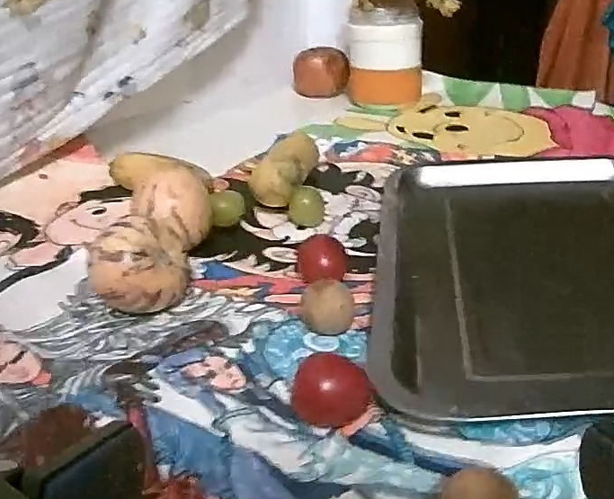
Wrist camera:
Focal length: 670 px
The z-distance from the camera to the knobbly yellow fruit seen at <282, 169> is 441 mm.
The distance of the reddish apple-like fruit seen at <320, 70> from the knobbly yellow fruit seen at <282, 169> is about 357 mm.
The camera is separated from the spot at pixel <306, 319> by 332 mm.
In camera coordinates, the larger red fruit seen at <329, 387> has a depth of 263 mm.
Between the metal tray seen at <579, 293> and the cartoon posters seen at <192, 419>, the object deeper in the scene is the metal tray.
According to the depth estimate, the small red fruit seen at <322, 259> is 370 mm from the camera.
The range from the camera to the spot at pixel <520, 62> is 1003 mm.
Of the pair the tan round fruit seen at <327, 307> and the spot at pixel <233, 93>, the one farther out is the spot at pixel <233, 93>.
